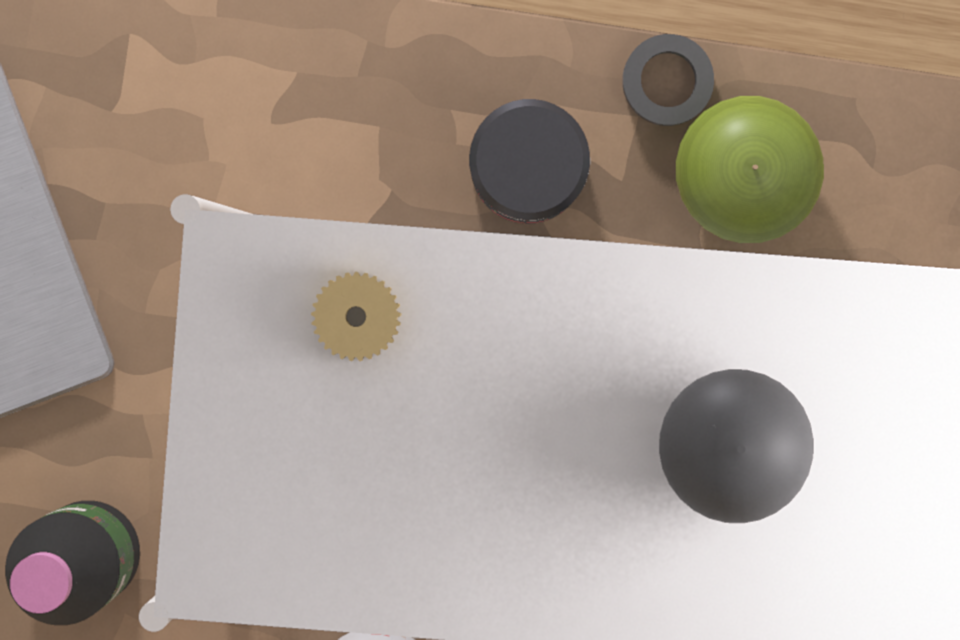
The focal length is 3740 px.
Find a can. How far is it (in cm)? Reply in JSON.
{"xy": [529, 161], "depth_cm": 202.9}
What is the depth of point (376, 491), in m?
1.643
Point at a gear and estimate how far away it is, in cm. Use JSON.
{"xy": [337, 321], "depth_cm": 162.8}
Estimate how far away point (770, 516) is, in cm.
164.2
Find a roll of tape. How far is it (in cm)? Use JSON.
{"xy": [696, 64], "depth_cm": 213.1}
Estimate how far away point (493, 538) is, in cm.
164.3
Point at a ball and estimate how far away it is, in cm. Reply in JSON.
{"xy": [736, 446], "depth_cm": 157.5}
